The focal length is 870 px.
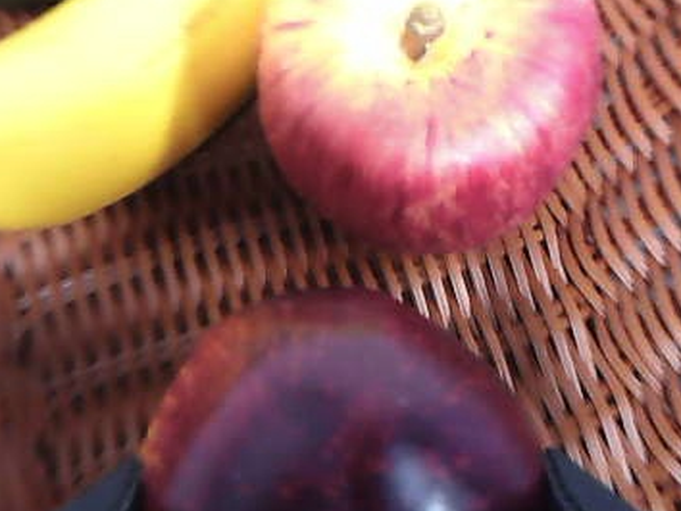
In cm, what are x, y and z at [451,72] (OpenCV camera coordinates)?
(2.0, -3.3, 15.6)

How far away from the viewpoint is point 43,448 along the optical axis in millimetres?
193

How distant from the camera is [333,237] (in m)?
0.21

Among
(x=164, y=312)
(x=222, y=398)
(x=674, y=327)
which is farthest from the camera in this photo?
(x=164, y=312)

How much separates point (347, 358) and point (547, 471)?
0.03 metres

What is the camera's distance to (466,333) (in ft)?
0.67

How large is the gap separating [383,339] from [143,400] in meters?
0.11

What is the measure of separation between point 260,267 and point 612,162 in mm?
85

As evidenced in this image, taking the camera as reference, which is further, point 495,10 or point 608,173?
point 608,173

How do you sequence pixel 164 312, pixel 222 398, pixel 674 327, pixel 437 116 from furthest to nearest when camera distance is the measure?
pixel 164 312 > pixel 674 327 > pixel 437 116 > pixel 222 398

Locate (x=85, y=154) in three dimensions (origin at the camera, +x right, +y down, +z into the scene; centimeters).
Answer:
(-5.0, -2.0, 17.2)

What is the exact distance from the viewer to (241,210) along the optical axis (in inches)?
8.48

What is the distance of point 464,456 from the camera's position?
99 mm

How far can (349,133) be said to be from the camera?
0.509 ft

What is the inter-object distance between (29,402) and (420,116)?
11.0cm

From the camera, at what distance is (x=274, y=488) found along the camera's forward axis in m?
0.10

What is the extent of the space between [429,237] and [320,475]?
0.268ft

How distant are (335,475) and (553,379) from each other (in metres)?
0.12

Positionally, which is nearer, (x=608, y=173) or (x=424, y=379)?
(x=424, y=379)

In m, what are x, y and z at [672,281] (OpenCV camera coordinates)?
(0.071, 0.006, 0.186)

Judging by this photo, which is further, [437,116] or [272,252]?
[272,252]

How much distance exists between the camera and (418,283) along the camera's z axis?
0.685 feet

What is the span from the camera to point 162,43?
181mm
